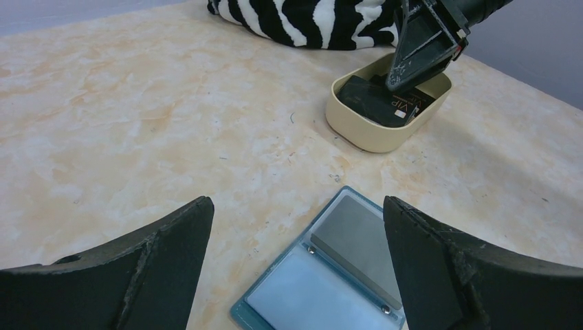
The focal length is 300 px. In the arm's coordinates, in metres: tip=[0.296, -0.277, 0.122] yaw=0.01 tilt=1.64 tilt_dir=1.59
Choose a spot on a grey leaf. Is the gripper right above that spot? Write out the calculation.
Grey leaf: at (357, 241)
Spot straight below the gripper: (279, 281)
Error right in the picture: about 0.062 m
Error up in the picture: about 0.035 m
Picture right, in the arm's axes = (cos(yaw), sin(yaw)) = (cos(0.01), sin(0.01)) = (1.000, 0.010)
Picture up, in the arm's axes = (-sin(yaw), cos(yaw)) = (-0.010, 1.000)
Move = error right * picture right + error up * picture up = 0.062 * (1.000, 0.010) + 0.035 * (-0.010, 1.000) = (0.062, 0.036) m
Target = tip + move = (0.296, -0.277) + (0.062, 0.036) = (0.358, -0.241) m
Distance to move = sqrt(0.062^2 + 0.036^2) = 0.072 m
Lined up (within 0.02 m)? 0.072 >= 0.02, so no
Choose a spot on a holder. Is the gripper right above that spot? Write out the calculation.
Holder: at (323, 289)
Spot straight below the gripper: (279, 281)
Error right in the picture: about 0.033 m
Error up in the picture: about -0.002 m
Picture right, in the arm's axes = (cos(yaw), sin(yaw)) = (cos(0.01), sin(0.01)) = (1.000, 0.010)
Picture up, in the arm's axes = (-sin(yaw), cos(yaw)) = (-0.010, 1.000)
Move = error right * picture right + error up * picture up = 0.033 * (1.000, 0.010) + (-0.002) * (-0.010, 1.000) = (0.033, -0.002) m
Target = tip + move = (0.296, -0.277) + (0.033, -0.002) = (0.329, -0.279) m
Distance to move = sqrt(0.033^2 + (-0.002)^2) = 0.033 m
Lined up (within 0.02 m)? 0.033 >= 0.02, so no
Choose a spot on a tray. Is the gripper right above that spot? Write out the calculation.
Tray: at (357, 130)
Spot straight below the gripper: (279, 281)
Error right in the picture: about 0.076 m
Error up in the picture: about 0.162 m
Picture right, in the arm's axes = (cos(yaw), sin(yaw)) = (cos(0.01), sin(0.01)) = (1.000, 0.010)
Picture up, in the arm's axes = (-sin(yaw), cos(yaw)) = (-0.010, 1.000)
Move = error right * picture right + error up * picture up = 0.076 * (1.000, 0.010) + 0.162 * (-0.010, 1.000) = (0.074, 0.163) m
Target = tip + move = (0.296, -0.277) + (0.074, 0.163) = (0.370, -0.114) m
Distance to move = sqrt(0.074^2 + 0.163^2) = 0.179 m
Lined up (within 0.02 m)? 0.179 >= 0.02, so no
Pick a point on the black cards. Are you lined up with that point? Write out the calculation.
Black cards: at (377, 103)
Spot straight below the gripper: (279, 281)
Error right in the picture: about 0.102 m
Error up in the picture: about 0.200 m
Picture right, in the arm's axes = (cos(yaw), sin(yaw)) = (cos(0.01), sin(0.01)) = (1.000, 0.010)
Picture up, in the arm's axes = (-sin(yaw), cos(yaw)) = (-0.010, 1.000)
Move = error right * picture right + error up * picture up = 0.102 * (1.000, 0.010) + 0.200 * (-0.010, 1.000) = (0.100, 0.201) m
Target = tip + move = (0.296, -0.277) + (0.100, 0.201) = (0.396, -0.076) m
Distance to move = sqrt(0.100^2 + 0.201^2) = 0.225 m
Lined up (within 0.02 m)? 0.225 >= 0.02, so no
